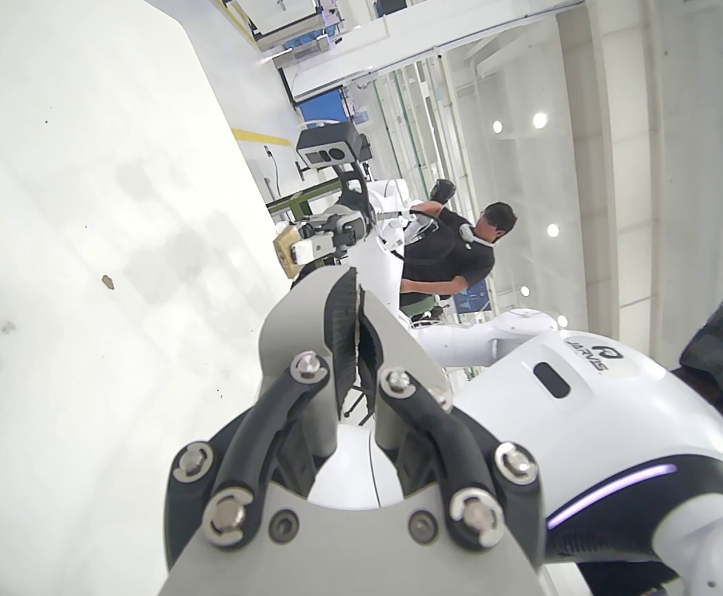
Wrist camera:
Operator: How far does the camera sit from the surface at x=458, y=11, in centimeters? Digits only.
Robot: 344.0
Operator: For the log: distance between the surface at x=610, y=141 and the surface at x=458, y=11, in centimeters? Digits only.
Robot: 215.9
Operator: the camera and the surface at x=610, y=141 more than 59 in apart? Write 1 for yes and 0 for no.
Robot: 1
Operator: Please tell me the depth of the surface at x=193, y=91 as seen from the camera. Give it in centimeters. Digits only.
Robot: 59.5
